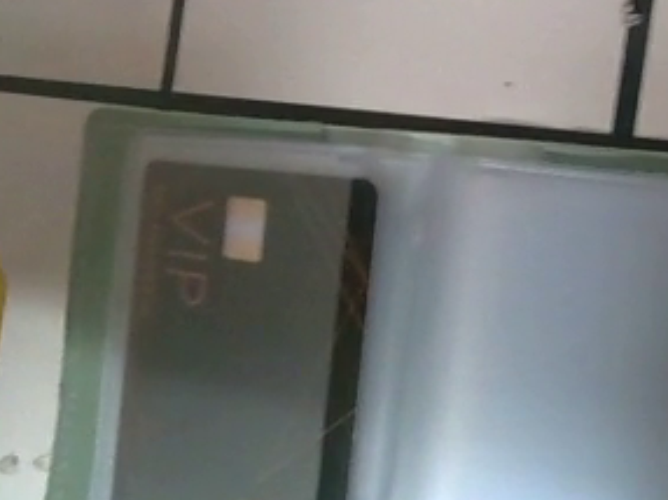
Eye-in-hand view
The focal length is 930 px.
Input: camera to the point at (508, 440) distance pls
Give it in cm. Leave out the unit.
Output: 14.3
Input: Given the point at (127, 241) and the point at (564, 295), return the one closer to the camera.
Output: point at (564, 295)
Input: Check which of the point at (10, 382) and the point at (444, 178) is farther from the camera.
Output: point at (10, 382)
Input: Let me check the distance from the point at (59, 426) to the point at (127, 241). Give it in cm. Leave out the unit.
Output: 4.5
